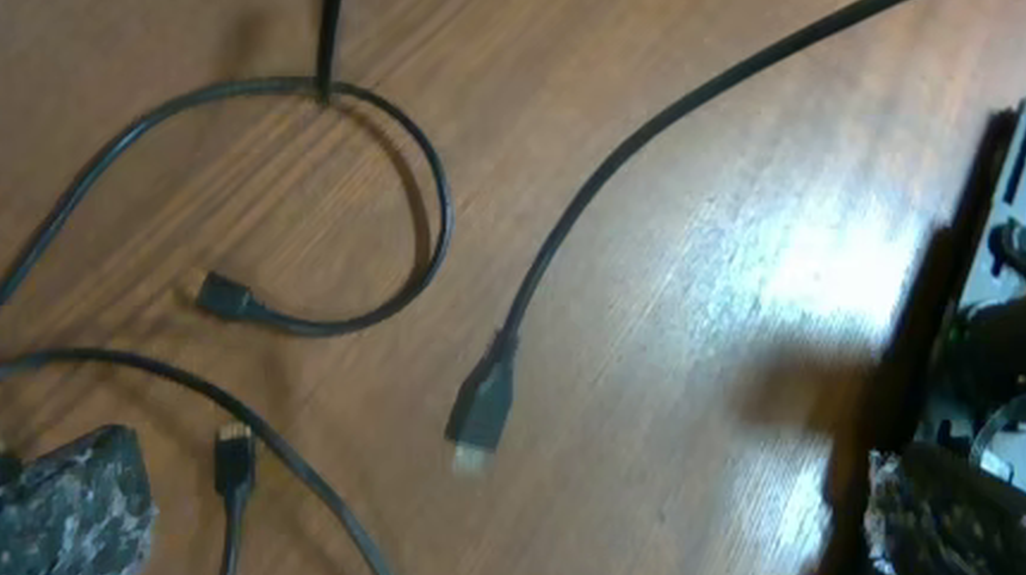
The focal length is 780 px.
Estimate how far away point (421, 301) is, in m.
0.369
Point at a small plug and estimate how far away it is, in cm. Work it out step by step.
Position in the image: (232, 442)
Endpoints: (235, 423), (235, 499)
Apparent size = 499 - 423 = 76 px
Physical size ≈ 3.0 cm
Depth = focal length * physical size / apparent size = 780 * 3.0 / 76 = 30.8 cm
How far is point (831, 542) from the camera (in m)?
0.383
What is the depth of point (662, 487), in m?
0.369
